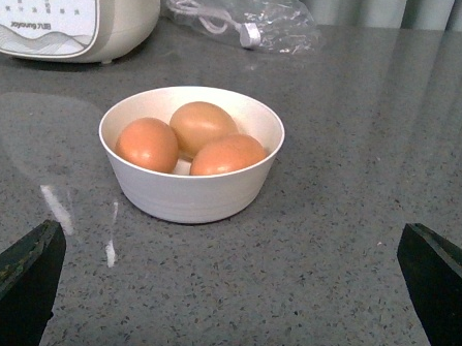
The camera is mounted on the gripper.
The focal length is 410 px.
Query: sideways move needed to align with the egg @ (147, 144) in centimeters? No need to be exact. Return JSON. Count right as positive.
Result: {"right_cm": -4}
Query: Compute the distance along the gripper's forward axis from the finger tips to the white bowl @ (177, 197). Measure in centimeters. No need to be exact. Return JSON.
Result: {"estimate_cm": 11}
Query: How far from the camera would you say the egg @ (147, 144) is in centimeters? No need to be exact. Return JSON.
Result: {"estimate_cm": 27}
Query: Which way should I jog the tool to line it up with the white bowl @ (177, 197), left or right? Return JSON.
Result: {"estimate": "left"}
